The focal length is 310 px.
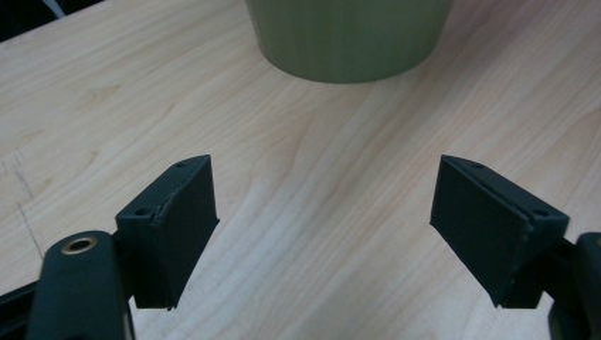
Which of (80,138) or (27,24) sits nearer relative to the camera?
(80,138)

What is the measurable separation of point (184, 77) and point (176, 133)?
2.66 inches

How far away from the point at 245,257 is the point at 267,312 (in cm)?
3.1

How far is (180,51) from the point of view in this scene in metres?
0.289

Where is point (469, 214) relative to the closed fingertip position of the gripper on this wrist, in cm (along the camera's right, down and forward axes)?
(3.6, 1.0, -2.9)

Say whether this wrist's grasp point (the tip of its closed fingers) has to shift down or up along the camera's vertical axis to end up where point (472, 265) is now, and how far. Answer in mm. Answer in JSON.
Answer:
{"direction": "down", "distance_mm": 24}

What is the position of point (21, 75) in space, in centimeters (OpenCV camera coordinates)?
(-26.3, -8.9, 28.8)

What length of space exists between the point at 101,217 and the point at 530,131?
27.7 cm

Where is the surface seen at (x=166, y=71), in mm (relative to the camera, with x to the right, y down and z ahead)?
(-119, -88, 272)

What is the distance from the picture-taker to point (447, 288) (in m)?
0.146

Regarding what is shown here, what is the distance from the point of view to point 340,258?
15.9cm

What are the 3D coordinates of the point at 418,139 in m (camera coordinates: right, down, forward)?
(0.078, -0.020, 0.201)

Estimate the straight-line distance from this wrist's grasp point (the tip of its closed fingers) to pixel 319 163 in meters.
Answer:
0.085

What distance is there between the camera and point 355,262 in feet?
0.516

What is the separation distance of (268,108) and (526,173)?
0.172m

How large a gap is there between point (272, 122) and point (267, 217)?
76mm

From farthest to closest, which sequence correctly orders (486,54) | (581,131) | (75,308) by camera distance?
(486,54), (581,131), (75,308)

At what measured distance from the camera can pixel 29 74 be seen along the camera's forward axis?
0.288m

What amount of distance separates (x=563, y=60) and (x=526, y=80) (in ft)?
0.140

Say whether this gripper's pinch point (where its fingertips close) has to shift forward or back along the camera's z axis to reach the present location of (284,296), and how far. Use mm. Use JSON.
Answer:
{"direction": "forward", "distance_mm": 39}

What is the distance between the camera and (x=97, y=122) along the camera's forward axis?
239 millimetres

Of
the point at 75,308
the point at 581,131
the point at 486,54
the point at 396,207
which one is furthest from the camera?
the point at 486,54

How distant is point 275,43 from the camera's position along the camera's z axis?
0.234 metres

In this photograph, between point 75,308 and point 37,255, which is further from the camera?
point 37,255

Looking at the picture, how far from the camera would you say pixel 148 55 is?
29.0cm

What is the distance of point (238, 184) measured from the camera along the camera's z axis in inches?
7.57

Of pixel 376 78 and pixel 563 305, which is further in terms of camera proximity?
pixel 376 78
